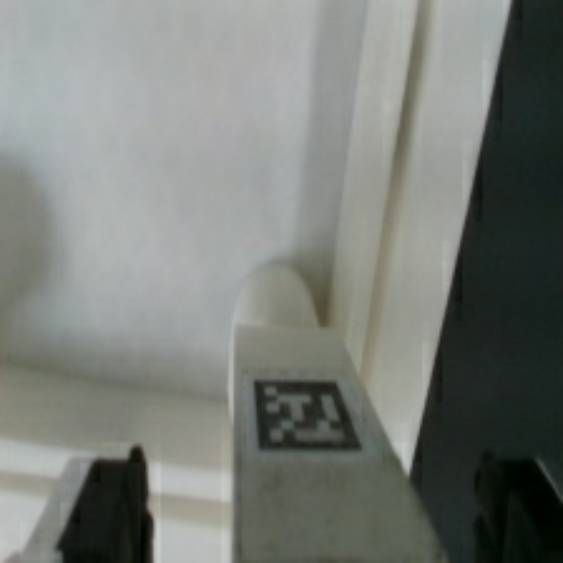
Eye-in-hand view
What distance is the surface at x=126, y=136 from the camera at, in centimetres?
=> 13.1 centimetres.
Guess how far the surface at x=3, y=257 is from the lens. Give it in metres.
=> 0.135 metres.
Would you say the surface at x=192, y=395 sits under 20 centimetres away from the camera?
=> Yes.
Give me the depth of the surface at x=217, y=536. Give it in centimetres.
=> 13.7 centimetres.
